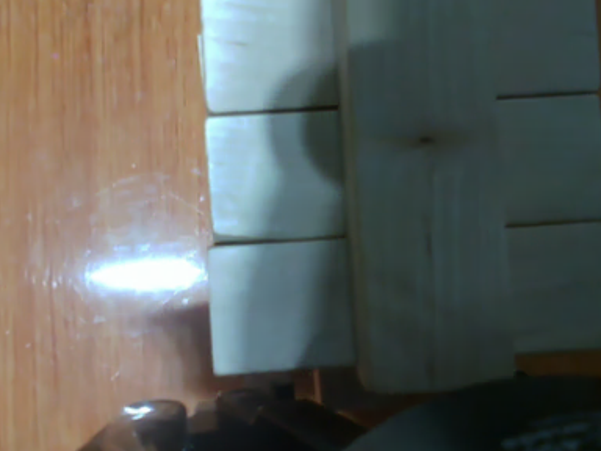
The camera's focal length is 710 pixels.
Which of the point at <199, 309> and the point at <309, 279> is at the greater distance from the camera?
The point at <199, 309> sits farther back.

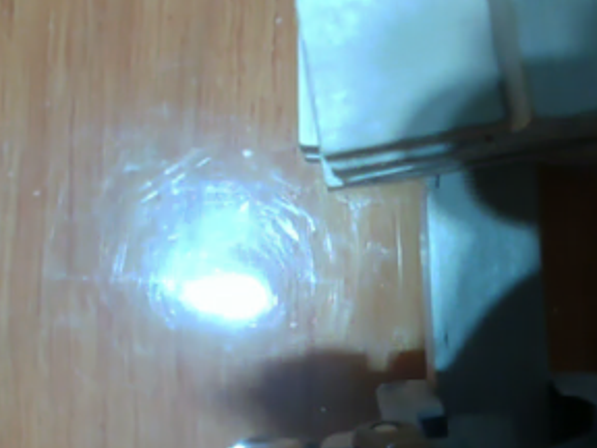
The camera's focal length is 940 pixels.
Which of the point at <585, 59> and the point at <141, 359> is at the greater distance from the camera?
The point at <141, 359> sits farther back.

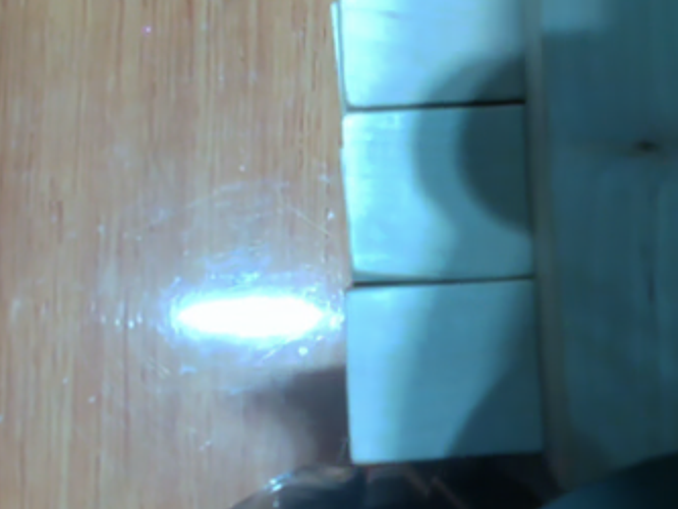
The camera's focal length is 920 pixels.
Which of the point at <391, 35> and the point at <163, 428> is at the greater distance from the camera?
The point at <163, 428> sits farther back.

